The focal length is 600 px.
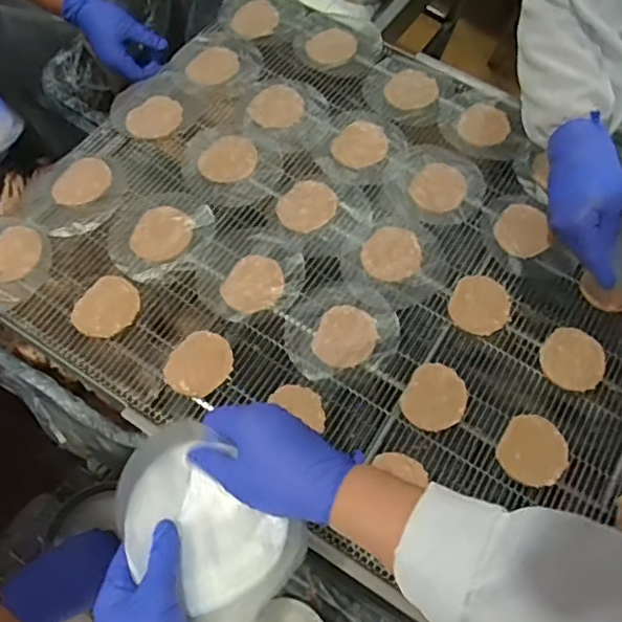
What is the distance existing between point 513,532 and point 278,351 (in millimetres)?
324

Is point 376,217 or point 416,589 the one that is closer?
point 416,589

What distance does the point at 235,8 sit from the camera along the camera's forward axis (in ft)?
2.88

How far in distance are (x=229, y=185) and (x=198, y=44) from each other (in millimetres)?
250

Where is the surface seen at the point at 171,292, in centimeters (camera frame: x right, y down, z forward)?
(-15.4, -2.0, 66.0)

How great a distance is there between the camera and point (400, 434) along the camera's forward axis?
1.992 feet

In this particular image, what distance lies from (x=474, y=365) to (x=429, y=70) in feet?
1.42

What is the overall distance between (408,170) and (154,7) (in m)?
0.62

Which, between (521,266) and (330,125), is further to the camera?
(330,125)

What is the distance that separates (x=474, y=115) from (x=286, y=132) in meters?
0.25

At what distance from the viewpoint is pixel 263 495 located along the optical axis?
0.44 m

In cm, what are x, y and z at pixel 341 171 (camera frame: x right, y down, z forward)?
(3.8, -17.3, 74.0)

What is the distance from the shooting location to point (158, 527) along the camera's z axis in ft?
1.47

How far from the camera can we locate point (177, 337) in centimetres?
64.2

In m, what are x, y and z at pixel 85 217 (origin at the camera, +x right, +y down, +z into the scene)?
(-0.260, -0.108, 0.690)

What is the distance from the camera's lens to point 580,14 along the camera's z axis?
64.9cm

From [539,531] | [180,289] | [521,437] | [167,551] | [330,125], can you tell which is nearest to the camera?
[539,531]

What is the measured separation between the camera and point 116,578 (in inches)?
16.97

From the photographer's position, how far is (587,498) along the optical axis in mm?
585

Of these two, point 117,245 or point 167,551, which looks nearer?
point 167,551

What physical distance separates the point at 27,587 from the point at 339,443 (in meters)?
0.37

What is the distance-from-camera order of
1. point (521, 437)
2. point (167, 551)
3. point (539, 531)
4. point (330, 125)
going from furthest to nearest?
point (330, 125), point (521, 437), point (167, 551), point (539, 531)

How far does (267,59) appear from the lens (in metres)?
0.82
